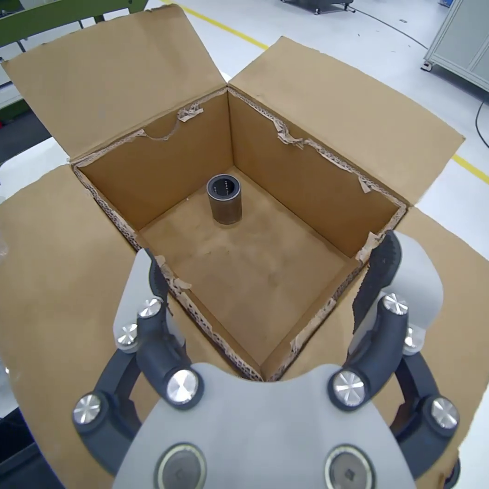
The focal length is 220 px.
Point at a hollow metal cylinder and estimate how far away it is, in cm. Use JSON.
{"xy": [228, 208], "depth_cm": 33.7}
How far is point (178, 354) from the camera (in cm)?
7.0
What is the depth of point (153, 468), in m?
0.04
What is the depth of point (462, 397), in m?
0.14
